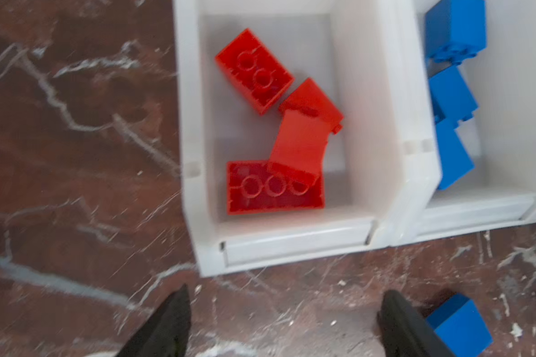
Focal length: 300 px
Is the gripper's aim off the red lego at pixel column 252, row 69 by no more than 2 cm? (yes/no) No.
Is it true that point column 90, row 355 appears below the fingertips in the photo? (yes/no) Yes.
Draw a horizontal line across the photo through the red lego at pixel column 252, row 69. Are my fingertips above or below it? Below.
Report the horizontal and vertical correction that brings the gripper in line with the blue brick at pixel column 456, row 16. 13.2 cm to the right, 5.9 cm up.
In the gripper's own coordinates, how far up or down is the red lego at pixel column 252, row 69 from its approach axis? 3.1 cm up.
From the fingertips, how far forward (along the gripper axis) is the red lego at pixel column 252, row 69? 14.3 cm.
